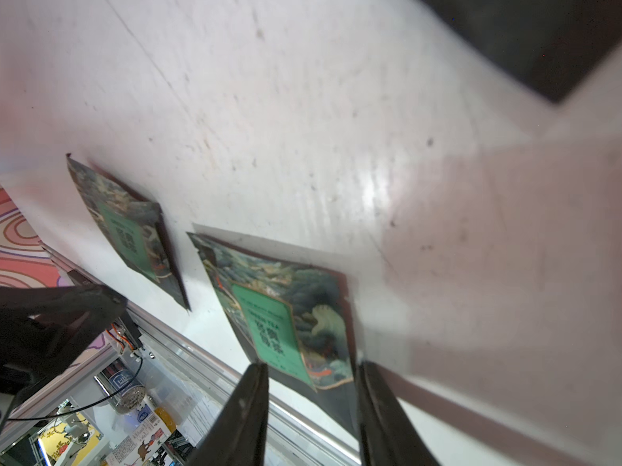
The left/right displacement of the green label @ 268,313 relative to the tool tip is 2.2 centimeters to the left.
Only counting the approach direction, the green label @ 268,313 is forward of the fingertip plane by 2.4 centimeters.
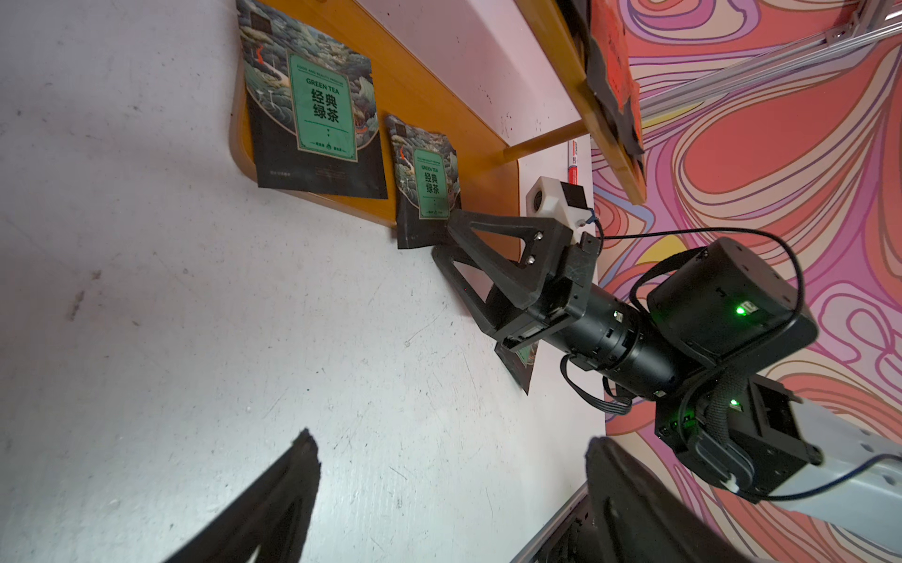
The left/right displacement of the green label @ 321,90 relative to the tool tip is 7.5 centimeters to the left.
Only counting the approach direction, the green label @ 321,90 is forward of the fingertip plane by 14.4 centimeters.
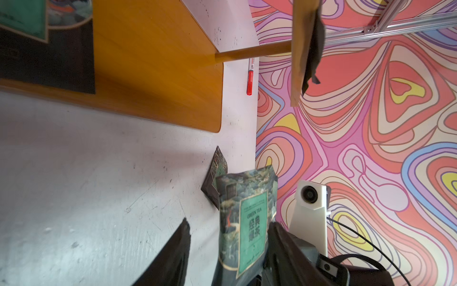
The left/right displacement of the green label @ 254,205 relative to the tool tip is 1.8 centimeters to the right.
Only counting the approach direction, the green label @ 254,205 is forward of the fingertip plane by 2.1 centimeters.
